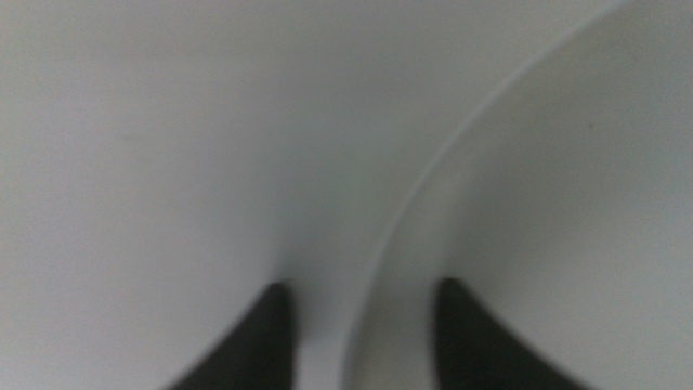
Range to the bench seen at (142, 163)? That's 11.1 centimetres.
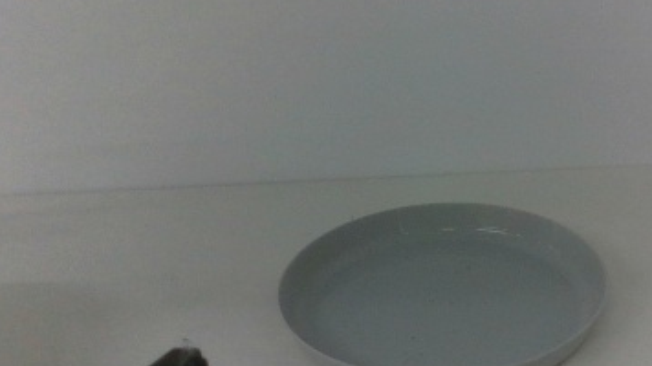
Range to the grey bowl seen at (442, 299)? That's 48.0 centimetres.
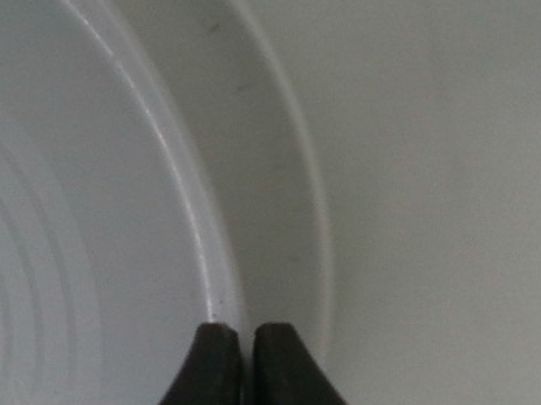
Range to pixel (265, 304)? That's 19.1 centimetres.
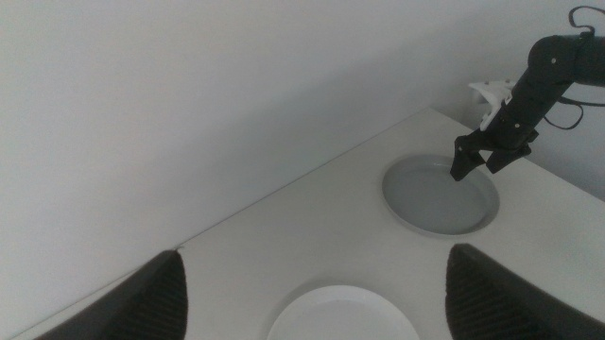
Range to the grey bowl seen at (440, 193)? That's 73.6 centimetres.
